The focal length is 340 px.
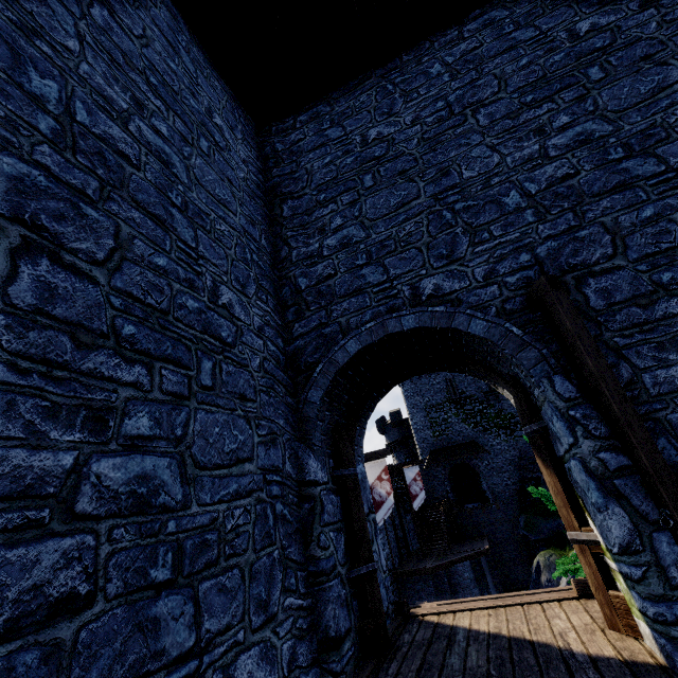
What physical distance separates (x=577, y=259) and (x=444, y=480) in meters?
32.9

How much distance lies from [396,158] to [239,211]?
2.81 metres

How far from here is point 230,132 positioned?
595 centimetres

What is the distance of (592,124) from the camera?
183 inches

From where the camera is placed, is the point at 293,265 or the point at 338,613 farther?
the point at 293,265

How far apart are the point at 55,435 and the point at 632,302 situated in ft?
17.2

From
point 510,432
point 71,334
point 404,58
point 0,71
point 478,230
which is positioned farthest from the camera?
point 510,432

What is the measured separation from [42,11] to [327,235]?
3.86 meters

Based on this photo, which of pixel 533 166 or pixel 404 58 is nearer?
pixel 533 166

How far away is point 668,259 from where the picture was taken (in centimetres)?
373

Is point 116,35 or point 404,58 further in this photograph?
point 404,58

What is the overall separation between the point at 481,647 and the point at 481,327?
3.52m

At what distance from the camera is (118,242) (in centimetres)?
281

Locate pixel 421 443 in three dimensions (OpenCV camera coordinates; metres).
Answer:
(8.39, 10.67, 34.66)

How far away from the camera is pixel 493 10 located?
623 centimetres

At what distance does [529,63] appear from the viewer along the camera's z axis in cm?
546

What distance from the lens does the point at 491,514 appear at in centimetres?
3022

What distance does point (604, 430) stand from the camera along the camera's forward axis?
127 inches

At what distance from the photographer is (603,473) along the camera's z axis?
3.12 meters

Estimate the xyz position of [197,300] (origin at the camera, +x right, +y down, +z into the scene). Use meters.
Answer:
(-1.48, -0.40, 3.55)

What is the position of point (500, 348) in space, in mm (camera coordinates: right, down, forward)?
(1921, 107, 4031)

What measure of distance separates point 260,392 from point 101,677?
8.53 feet

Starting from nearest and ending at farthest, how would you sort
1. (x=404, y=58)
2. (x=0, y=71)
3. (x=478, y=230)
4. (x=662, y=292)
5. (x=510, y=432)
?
(x=0, y=71)
(x=662, y=292)
(x=478, y=230)
(x=404, y=58)
(x=510, y=432)
